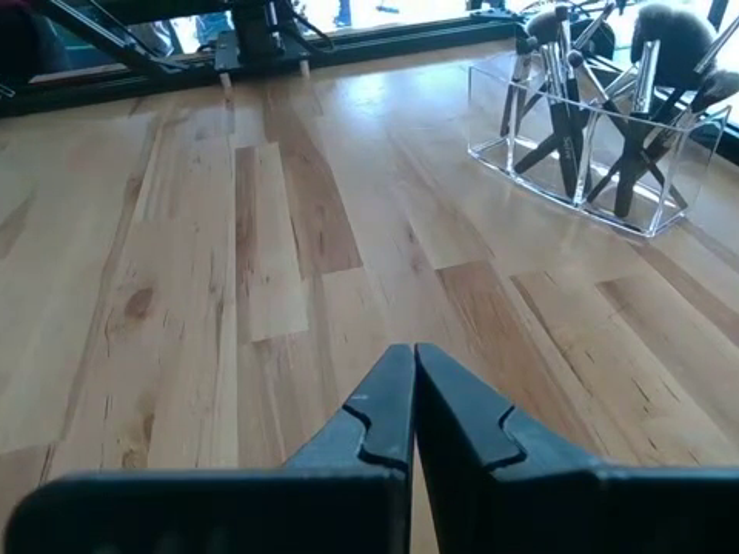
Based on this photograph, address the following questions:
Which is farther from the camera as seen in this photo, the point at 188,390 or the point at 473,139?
the point at 473,139

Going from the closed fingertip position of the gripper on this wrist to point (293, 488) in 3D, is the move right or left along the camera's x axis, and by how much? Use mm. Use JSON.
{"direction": "left", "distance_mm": 16}

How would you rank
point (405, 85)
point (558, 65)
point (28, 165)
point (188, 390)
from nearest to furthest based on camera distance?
point (188, 390)
point (558, 65)
point (28, 165)
point (405, 85)

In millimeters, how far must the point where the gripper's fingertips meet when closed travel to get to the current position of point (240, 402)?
178

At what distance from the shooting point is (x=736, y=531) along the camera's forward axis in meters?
0.036

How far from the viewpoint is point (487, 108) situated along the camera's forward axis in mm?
527

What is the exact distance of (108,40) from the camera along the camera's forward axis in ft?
1.992

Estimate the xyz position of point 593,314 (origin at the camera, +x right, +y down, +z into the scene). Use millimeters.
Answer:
(130, 22, 290)

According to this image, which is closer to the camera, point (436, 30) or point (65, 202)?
point (65, 202)

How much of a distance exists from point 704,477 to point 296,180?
42.8 cm

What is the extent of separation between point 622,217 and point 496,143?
5.85 inches

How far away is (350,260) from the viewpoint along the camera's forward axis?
0.347 meters

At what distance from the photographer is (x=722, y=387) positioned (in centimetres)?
24.4

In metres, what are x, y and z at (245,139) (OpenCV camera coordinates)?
(-0.128, -0.142, 0.517)

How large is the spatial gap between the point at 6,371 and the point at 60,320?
0.043 meters

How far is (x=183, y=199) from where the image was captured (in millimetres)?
434

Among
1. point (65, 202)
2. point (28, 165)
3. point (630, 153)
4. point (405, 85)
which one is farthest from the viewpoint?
point (405, 85)

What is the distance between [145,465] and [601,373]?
231 mm

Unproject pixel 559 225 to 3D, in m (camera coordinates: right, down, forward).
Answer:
(0.137, -0.037, 0.359)

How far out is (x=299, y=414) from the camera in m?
0.254

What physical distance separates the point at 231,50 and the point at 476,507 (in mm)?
732

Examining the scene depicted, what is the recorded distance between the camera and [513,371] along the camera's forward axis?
0.864ft

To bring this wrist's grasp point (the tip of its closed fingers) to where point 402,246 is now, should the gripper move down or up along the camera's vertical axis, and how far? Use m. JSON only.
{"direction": "up", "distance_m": 0.040}

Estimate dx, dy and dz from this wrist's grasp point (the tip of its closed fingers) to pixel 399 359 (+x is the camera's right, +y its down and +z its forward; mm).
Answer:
(-5, -3, -13)

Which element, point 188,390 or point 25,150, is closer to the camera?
point 188,390

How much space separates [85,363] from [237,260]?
117mm

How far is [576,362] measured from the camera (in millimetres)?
264
